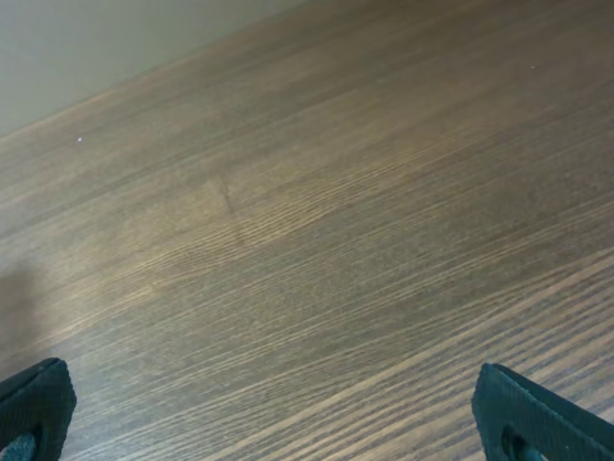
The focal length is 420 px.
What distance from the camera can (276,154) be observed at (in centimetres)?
37.2

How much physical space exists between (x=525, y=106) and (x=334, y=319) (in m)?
0.24

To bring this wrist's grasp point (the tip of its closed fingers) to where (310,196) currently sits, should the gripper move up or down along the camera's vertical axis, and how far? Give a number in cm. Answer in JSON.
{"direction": "up", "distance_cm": 6.1}

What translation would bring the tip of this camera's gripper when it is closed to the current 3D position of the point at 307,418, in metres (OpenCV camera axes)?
(0.008, 0.064, 0.125)

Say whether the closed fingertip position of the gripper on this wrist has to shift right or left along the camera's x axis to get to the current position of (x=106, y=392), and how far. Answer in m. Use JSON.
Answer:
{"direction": "left", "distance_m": 0.117}

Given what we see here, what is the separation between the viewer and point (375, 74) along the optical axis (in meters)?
0.42

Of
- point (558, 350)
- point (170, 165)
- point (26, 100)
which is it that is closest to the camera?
point (558, 350)

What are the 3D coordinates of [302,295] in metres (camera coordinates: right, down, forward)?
(-0.003, 0.042, 0.269)

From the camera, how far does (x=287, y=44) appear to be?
1.689 ft

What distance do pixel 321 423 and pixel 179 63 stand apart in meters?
0.50

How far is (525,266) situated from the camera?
0.25 m

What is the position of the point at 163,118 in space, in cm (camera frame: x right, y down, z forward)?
(-16.4, -12.7, 45.9)

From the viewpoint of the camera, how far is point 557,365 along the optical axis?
0.706 feet

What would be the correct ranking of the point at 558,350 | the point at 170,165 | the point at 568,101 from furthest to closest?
the point at 170,165, the point at 568,101, the point at 558,350

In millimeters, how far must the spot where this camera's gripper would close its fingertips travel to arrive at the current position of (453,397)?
152

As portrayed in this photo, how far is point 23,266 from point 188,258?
0.16 meters

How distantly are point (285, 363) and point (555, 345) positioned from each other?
14.2 centimetres

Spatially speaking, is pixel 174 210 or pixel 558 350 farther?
pixel 174 210

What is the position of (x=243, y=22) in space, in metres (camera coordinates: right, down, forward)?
(-0.089, -0.292, 0.574)

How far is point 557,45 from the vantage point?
15.48 inches

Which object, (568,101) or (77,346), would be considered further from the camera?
(568,101)

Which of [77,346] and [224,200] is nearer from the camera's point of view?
[77,346]

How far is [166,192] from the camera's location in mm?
369

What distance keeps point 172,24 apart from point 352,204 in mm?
399

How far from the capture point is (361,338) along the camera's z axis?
0.797 feet

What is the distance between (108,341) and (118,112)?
0.33m

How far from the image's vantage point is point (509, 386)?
0.09 metres
